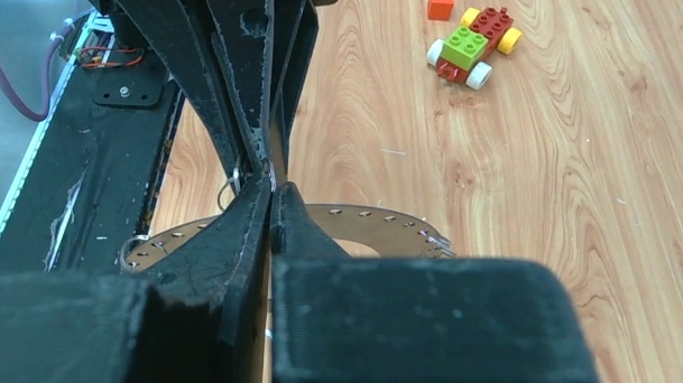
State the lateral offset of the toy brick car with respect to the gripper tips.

6.5 in right

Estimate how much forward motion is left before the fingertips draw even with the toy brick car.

About 10.8 in

